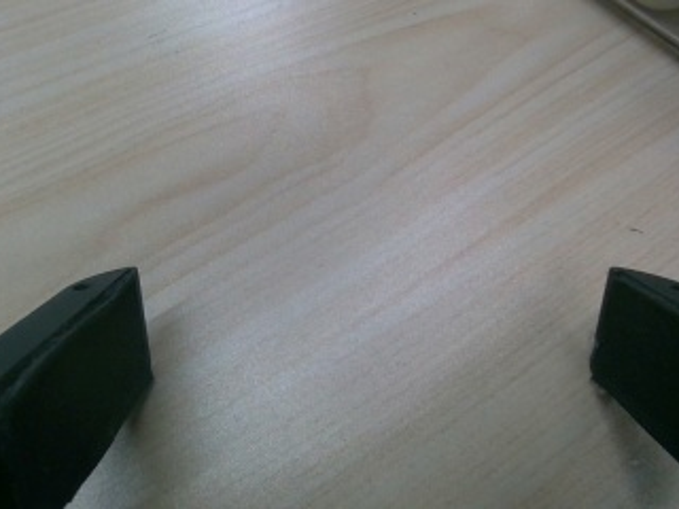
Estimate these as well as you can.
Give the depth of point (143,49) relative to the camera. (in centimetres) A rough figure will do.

Somewhere near 17 cm.

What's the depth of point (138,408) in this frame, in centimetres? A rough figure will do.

About 11 cm from the camera.

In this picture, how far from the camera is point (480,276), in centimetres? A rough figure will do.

14 cm, roughly.

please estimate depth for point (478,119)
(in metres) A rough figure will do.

The depth is 0.17 m.

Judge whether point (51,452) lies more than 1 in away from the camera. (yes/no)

Yes.

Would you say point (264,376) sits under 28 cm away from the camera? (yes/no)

Yes.

